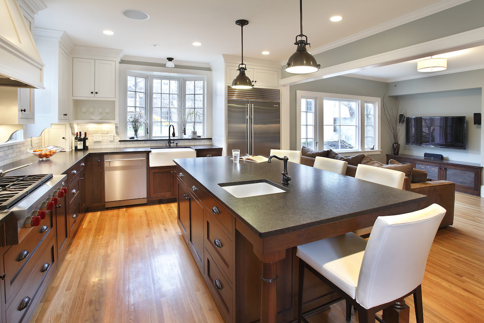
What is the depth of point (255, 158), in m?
3.20
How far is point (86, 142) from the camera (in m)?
4.41
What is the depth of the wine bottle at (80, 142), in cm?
435.9
